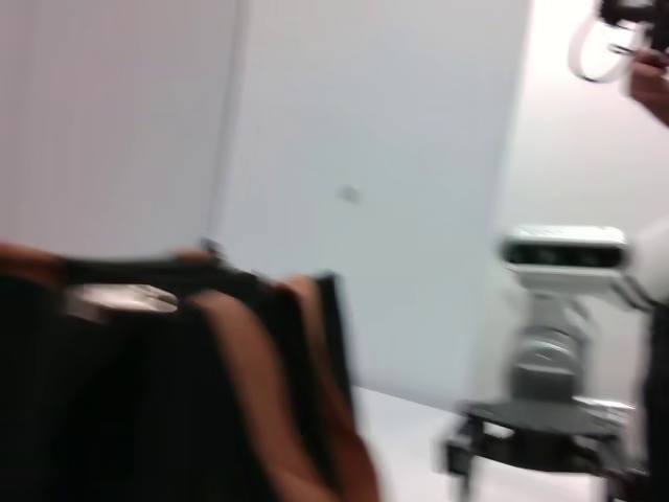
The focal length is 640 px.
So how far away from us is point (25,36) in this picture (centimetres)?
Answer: Approximately 61.0 centimeters.
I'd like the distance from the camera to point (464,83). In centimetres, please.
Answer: Approximately 88.3 centimeters.
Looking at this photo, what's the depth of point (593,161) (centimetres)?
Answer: Approximately 101.8 centimeters.
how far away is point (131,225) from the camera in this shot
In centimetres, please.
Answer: Approximately 82.6 centimeters.
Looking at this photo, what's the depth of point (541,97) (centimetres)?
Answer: Approximately 102.3 centimeters.
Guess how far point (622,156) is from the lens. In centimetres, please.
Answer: Approximately 101.0 centimeters.
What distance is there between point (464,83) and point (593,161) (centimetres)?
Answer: Approximately 28.3 centimeters.
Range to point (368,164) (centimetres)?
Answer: Approximately 92.5 centimeters.
